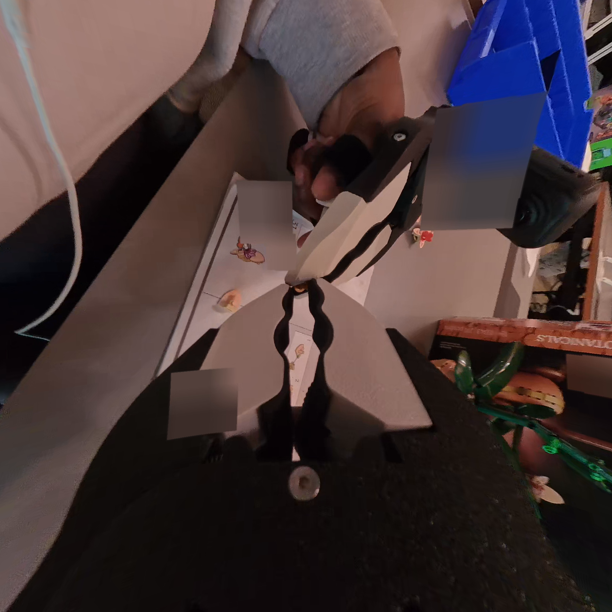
point-to-point distance the box at x=516, y=334–the tan pot at x=534, y=391 (inches) = 2.7
straight-line distance the spot at x=278, y=473 to the spot at x=0, y=610 (inches) = 8.5
the spot at x=343, y=121–the spot at x=593, y=221 distance (inches) = 93.7
